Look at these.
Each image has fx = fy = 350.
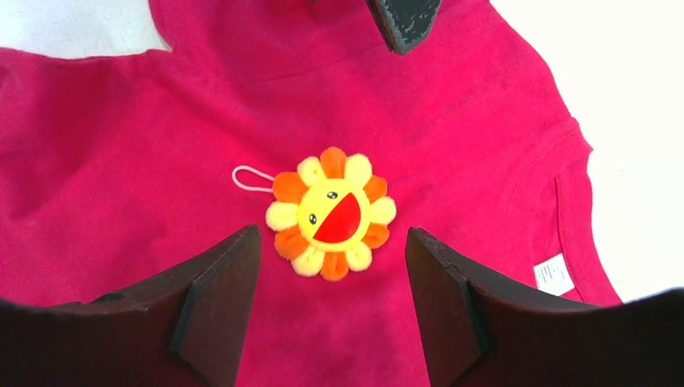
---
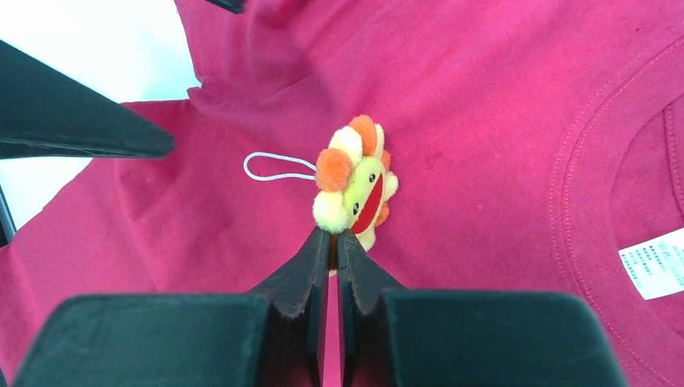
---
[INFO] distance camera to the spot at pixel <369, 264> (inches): 3.9
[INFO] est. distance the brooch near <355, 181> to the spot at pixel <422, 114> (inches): 2.9
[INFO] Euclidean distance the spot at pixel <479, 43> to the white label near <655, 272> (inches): 5.3
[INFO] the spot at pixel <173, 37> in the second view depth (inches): 10.0
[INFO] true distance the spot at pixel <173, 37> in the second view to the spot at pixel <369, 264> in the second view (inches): 9.6
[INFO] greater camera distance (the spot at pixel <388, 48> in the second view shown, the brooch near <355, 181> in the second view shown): spot at pixel <388, 48> in the second view shown
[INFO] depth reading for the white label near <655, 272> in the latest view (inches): 6.1
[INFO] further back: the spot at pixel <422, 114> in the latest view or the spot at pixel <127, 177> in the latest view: spot at pixel <127, 177> in the latest view
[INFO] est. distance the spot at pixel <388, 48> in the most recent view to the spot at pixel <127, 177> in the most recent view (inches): 8.1
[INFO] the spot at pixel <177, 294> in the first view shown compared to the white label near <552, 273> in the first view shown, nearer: spot at pixel <177, 294> in the first view shown
